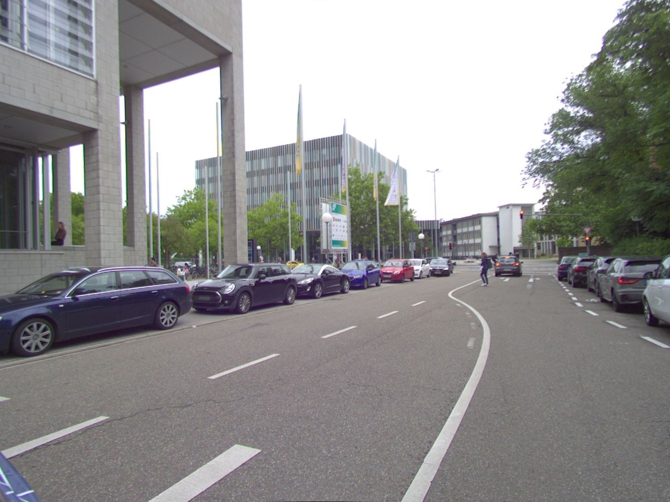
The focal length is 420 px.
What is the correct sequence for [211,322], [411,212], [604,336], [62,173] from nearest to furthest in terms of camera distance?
[604,336] < [211,322] < [62,173] < [411,212]

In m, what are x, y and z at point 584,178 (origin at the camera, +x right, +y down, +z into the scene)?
(15.46, -4.40, 26.35)

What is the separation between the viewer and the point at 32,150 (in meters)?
11.4

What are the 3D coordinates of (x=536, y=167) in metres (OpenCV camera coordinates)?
(15.56, -6.28, 32.84)

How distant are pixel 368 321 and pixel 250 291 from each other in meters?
4.06

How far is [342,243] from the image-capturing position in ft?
95.2

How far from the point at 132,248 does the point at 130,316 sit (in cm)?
1010

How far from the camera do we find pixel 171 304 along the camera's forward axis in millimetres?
9693

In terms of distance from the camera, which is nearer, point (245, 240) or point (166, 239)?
point (245, 240)

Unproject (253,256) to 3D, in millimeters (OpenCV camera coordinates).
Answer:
(-4265, 290, 21844)

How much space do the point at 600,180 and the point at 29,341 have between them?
3229 cm

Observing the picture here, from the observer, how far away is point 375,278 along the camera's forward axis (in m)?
23.3

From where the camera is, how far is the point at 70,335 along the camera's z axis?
746 centimetres

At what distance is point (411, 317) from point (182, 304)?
570 cm

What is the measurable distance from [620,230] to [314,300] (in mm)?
24208

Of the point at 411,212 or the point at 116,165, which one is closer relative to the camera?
the point at 116,165

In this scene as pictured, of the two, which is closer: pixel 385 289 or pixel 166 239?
pixel 385 289

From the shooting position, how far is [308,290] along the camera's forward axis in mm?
16268

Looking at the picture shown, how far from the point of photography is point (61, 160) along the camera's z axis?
2032 cm

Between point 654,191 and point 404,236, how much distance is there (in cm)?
3266

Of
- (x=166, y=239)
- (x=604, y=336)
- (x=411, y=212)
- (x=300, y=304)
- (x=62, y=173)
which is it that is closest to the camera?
(x=604, y=336)

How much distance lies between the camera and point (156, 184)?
106 feet

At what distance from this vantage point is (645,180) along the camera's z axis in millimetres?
17335
